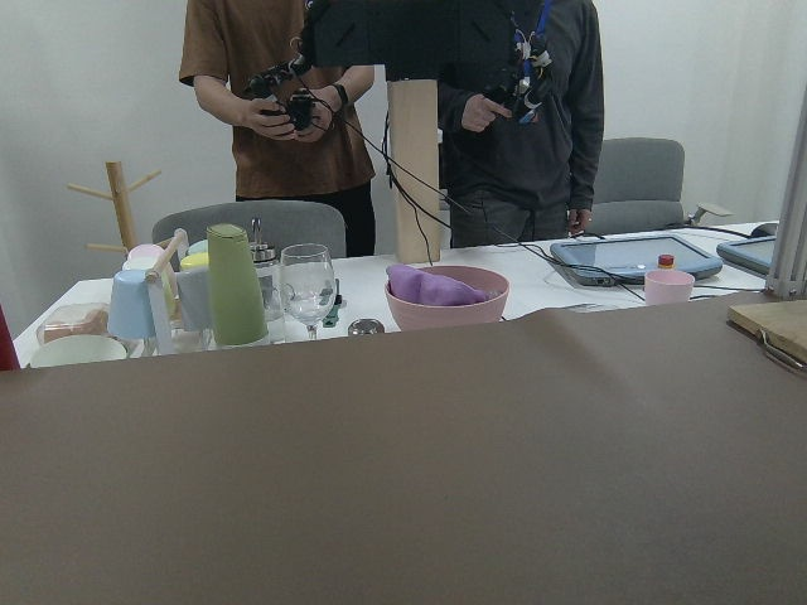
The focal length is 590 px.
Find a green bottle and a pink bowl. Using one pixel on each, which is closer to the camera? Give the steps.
Green bottle: at (236, 301), depth ≈ 74.5 cm
Pink bowl: at (412, 315), depth ≈ 85.1 cm
Comparison: 74.5 < 85.1
Closer to the camera: green bottle
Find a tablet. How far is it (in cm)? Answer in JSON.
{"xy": [623, 259], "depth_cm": 122.4}
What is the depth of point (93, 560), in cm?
40.6
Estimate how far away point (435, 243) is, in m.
1.336
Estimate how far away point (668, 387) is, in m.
0.592
